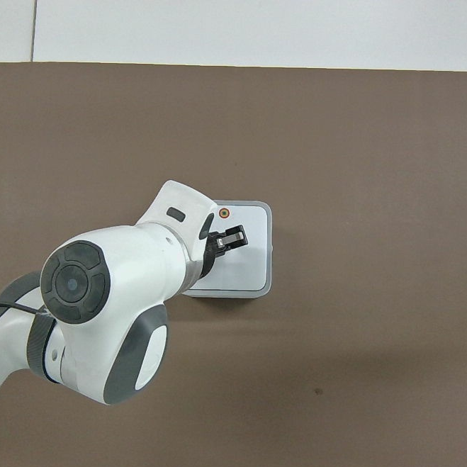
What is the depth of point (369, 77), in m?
0.93
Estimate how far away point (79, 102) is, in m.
0.92
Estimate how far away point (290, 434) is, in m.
0.84
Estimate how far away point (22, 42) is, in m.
0.94
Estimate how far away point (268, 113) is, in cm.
92.3
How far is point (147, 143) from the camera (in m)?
0.91
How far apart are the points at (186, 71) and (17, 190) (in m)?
0.39
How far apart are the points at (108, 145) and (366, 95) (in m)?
0.50
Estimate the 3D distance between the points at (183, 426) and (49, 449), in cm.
22.8
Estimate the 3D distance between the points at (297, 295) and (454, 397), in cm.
32.7
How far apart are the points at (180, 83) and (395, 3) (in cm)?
45.9
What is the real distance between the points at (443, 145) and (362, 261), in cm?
27.3
